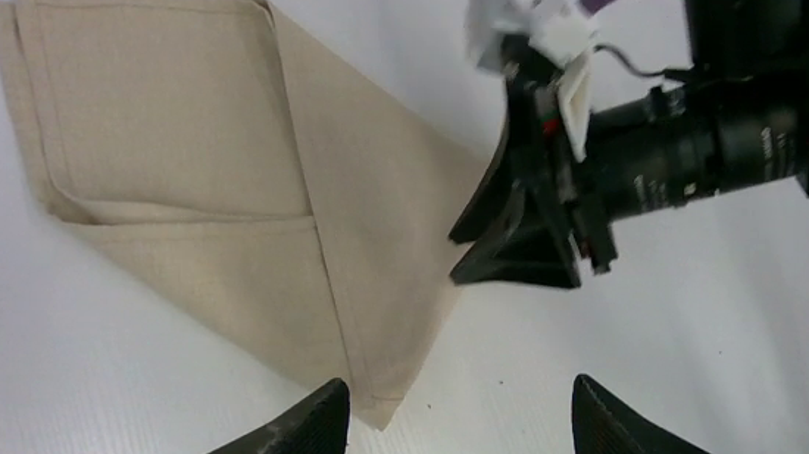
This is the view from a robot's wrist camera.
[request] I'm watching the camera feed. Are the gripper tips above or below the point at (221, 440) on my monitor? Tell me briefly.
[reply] In the picture, the gripper tips are above the point at (221, 440).
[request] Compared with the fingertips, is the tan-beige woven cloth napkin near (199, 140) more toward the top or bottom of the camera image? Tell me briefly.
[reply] The tan-beige woven cloth napkin near (199, 140) is nearer the top of the camera image than the fingertips.
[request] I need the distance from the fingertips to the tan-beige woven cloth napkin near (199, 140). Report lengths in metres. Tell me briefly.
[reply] I estimate 0.333 m.
